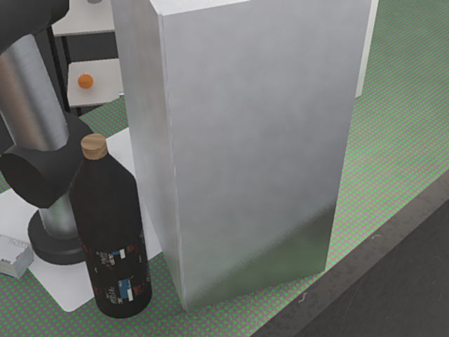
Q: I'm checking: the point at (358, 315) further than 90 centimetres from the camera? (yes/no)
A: No.
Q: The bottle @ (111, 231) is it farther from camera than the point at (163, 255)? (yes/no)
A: No.
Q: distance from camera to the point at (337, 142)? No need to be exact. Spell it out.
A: Seventy-eight centimetres.
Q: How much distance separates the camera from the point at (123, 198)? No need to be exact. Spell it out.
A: Seventy-six centimetres.
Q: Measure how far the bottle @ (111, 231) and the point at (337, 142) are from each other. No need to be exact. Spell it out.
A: Thirty-two centimetres.
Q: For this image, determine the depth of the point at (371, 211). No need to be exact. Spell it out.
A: One hundred seven centimetres.
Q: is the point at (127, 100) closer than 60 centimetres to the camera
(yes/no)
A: No.
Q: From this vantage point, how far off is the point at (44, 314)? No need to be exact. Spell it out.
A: Ninety-one centimetres.
